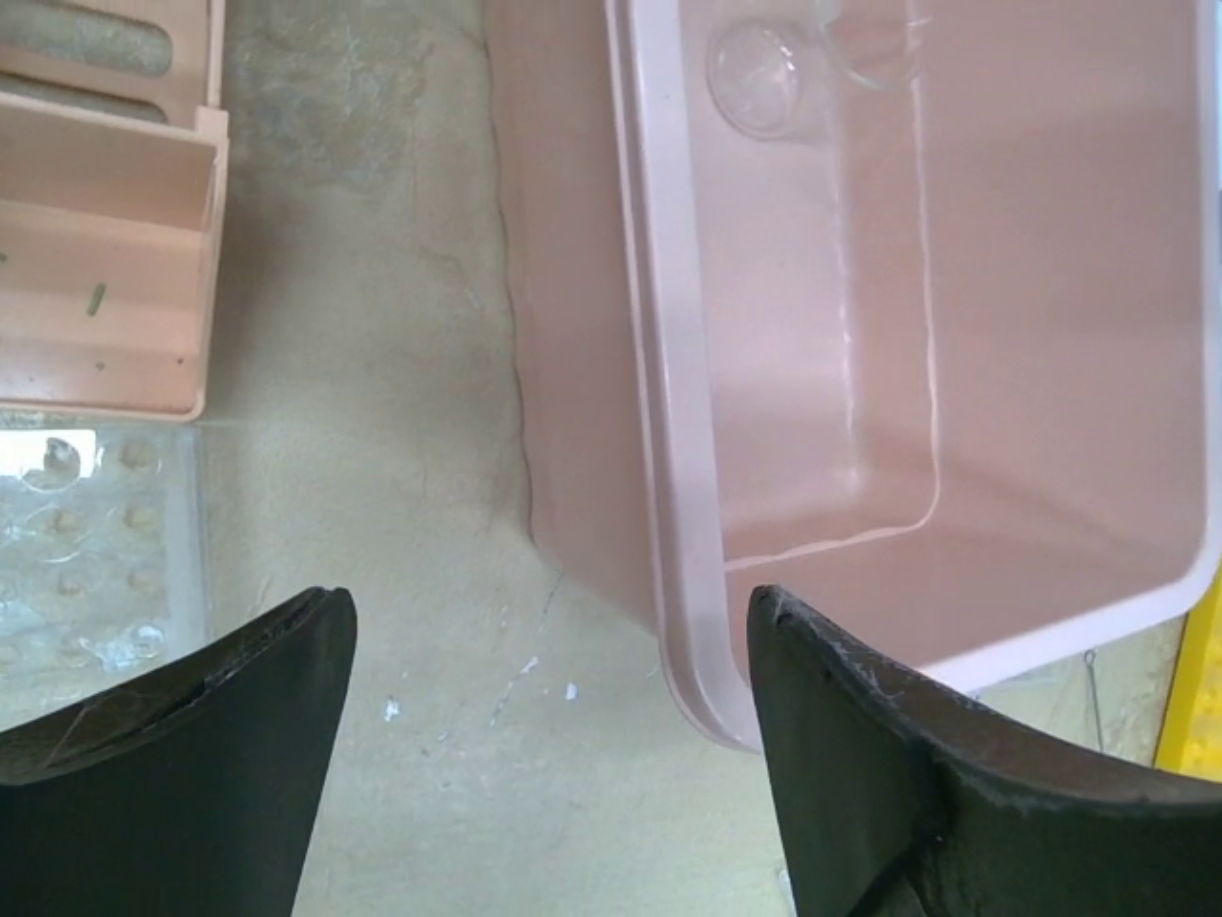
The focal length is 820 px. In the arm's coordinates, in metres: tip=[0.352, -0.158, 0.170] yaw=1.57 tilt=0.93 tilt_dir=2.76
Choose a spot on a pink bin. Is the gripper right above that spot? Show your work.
Pink bin: pixel (867, 266)
Going straight down, the gripper lands at: (367, 541)
Offset right in the image ≈ 0.214 m
Offset up in the image ≈ 0.117 m
Image right, in the arm's axes = (cos(yaw), sin(yaw)) = (cos(1.57), sin(1.57)) = (0.001, 1.000)
Image up, in the arm's axes = (-sin(yaw), cos(yaw)) = (-1.000, 0.001)
Move = offset right × image right + offset up × image up = 0.214 × (0.001, 1.000) + 0.117 × (-1.000, 0.001) = (-0.117, 0.214) m
Target = tip + move = (0.352, -0.158) + (-0.117, 0.214) = (0.235, 0.056) m
Length of the move = √((-0.117)² + 0.214²) = 0.244 m
Lined up (within 0.02 m)? 0.244 ≥ 0.02, so no
